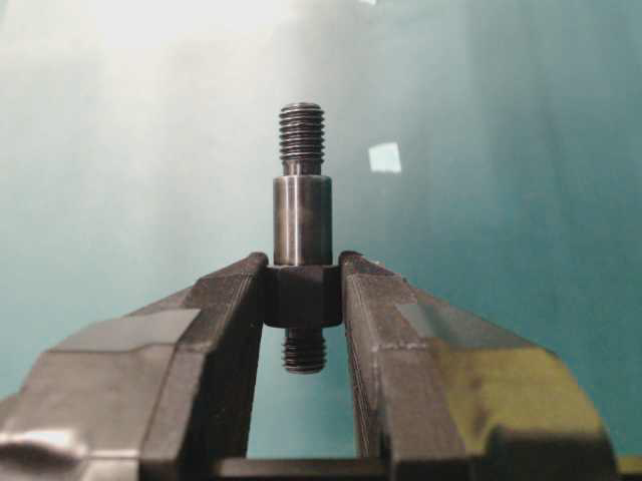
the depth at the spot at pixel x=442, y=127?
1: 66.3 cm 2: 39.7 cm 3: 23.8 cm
3: 23.8 cm
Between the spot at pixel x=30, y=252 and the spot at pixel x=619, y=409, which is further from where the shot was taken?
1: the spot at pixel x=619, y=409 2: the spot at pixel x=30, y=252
2: the spot at pixel x=30, y=252
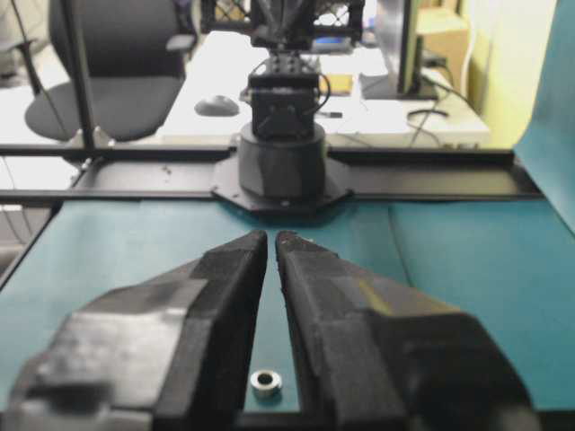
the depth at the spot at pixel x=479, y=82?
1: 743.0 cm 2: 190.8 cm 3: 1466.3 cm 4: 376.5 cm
2: 190.8 cm
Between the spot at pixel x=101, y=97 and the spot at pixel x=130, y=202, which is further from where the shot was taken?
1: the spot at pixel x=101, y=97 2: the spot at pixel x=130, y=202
1: the spot at pixel x=101, y=97
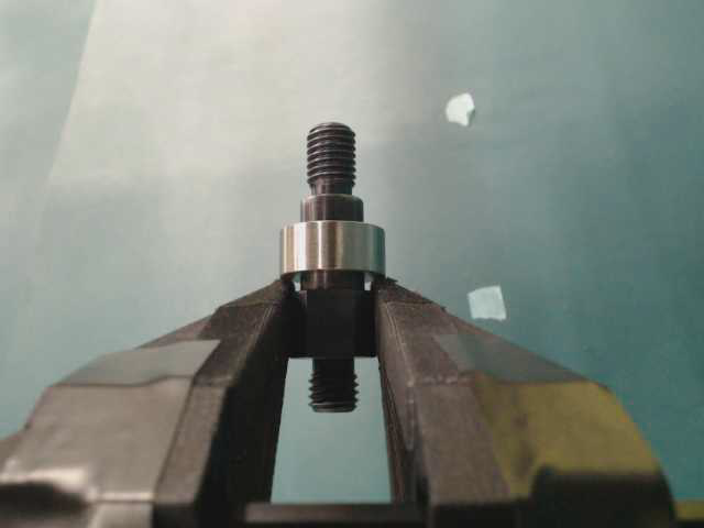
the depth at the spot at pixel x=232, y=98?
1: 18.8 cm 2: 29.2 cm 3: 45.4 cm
2: 29.2 cm
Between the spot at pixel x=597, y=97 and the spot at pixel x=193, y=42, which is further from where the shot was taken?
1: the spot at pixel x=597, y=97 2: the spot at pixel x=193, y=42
2: the spot at pixel x=193, y=42
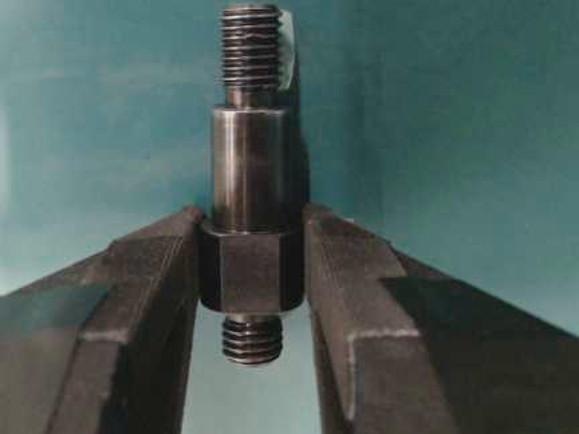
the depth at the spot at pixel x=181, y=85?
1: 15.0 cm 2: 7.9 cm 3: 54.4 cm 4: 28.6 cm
1: 15.0 cm
